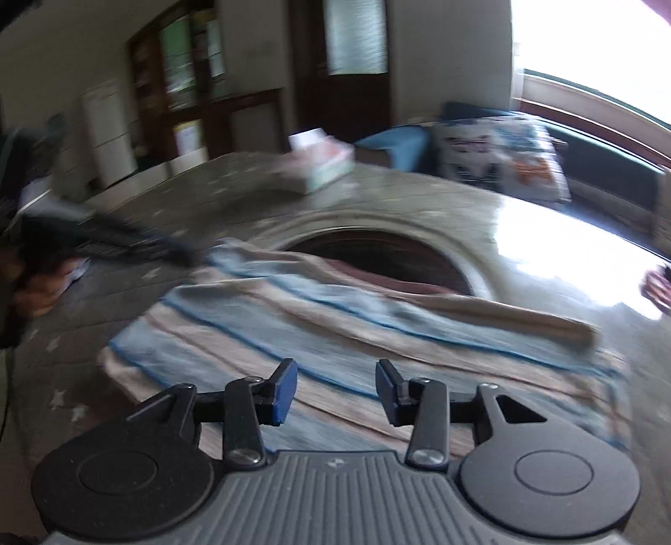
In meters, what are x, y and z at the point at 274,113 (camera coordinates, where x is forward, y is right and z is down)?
(2.324, -0.523, -1.503)

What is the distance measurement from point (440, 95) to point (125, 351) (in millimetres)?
2037

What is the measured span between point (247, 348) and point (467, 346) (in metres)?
0.176

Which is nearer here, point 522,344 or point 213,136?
point 522,344

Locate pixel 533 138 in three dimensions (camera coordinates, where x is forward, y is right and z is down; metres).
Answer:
(1.170, 0.972, -0.743)

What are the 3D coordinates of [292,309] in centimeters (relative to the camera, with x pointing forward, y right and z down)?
(26.5, -3.7, 1.7)

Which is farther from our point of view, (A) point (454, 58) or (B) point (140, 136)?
(B) point (140, 136)

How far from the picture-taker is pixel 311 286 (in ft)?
0.971

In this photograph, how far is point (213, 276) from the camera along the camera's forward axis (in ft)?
0.988

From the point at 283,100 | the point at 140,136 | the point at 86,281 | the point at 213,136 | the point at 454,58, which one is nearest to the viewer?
the point at 86,281

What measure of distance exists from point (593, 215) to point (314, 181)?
5.018ft

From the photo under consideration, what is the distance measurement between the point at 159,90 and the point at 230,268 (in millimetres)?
4661

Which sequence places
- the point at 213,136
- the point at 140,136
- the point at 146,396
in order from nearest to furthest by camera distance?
the point at 146,396, the point at 213,136, the point at 140,136

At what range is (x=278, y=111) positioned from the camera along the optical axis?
2296 mm

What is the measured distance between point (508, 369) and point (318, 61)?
8.931 feet

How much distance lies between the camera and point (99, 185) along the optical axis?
3218mm

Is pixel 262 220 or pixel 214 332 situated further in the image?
pixel 262 220

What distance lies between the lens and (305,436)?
0.181 metres

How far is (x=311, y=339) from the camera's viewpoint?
9.75 inches

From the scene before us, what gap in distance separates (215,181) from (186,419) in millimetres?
607

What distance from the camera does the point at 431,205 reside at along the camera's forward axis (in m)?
0.437

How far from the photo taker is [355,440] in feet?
0.584

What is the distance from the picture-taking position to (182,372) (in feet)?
0.703
